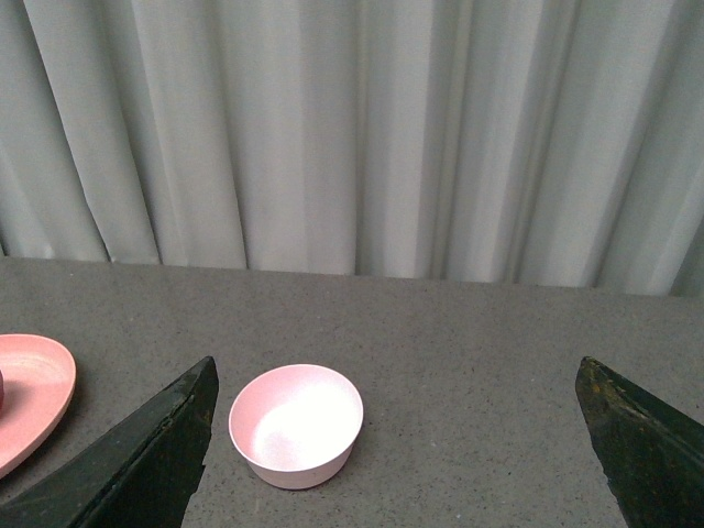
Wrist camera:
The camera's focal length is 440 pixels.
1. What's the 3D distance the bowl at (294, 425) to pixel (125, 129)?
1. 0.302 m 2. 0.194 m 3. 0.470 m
3
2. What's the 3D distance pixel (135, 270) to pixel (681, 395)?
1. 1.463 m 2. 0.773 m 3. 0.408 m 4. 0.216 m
2
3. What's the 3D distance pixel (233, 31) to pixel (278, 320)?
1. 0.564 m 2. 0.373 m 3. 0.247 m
2
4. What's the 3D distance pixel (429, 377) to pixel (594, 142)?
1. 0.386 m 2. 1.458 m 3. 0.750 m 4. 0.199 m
1
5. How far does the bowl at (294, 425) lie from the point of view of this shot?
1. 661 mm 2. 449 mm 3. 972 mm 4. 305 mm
2
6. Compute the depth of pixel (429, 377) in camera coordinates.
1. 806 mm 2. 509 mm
2
